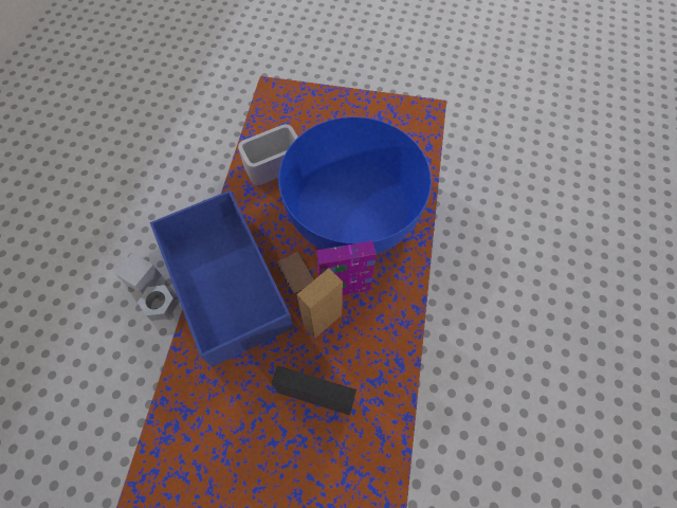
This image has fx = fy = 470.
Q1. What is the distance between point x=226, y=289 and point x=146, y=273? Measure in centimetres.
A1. About 10 cm.

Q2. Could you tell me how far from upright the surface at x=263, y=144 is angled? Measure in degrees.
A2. About 0 deg.

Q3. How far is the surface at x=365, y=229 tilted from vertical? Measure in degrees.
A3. About 90 deg.

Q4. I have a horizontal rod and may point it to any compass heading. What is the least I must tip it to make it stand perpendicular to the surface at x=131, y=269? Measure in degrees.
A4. About 90 deg.

